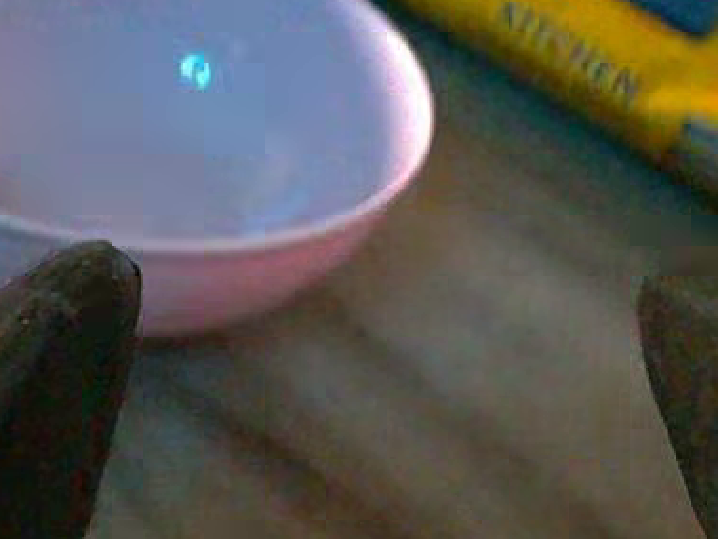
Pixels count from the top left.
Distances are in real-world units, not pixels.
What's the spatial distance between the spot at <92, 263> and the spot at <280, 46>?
0.145 m.
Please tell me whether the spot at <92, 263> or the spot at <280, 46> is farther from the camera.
The spot at <280, 46>.
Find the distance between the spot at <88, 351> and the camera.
0.078 m.
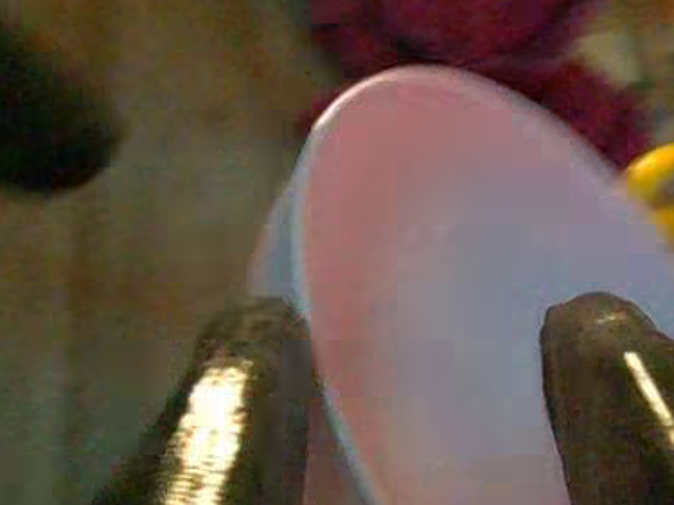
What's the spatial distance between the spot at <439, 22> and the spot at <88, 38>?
0.114 m.
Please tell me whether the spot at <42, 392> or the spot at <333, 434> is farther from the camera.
The spot at <42, 392>.
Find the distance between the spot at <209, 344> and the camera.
0.083 m.
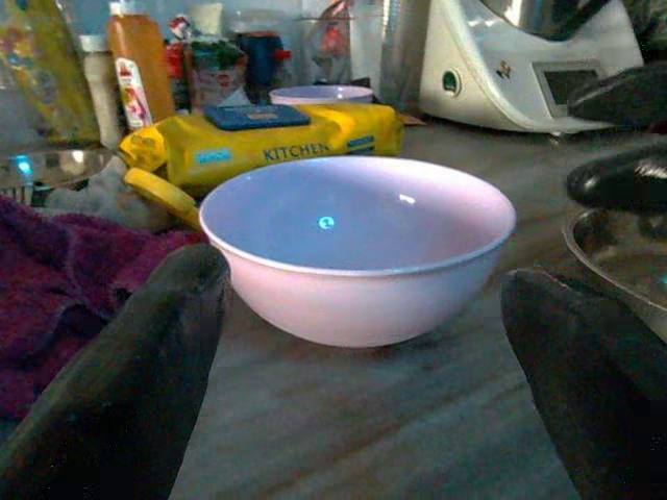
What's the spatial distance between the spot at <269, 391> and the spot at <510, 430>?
0.098 m.
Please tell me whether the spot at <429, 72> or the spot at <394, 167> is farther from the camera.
The spot at <429, 72>.
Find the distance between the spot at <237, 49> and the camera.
0.531 m.
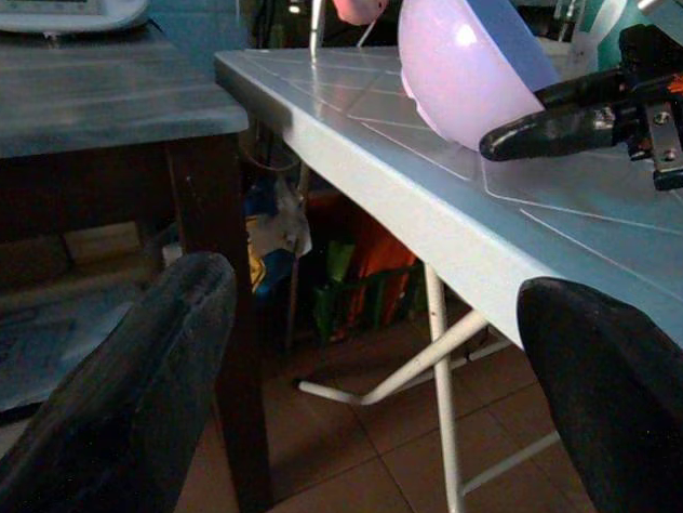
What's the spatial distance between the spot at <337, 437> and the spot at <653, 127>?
0.875 m.
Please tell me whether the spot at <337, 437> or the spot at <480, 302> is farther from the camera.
The spot at <337, 437>.
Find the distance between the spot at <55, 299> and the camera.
0.840 m.
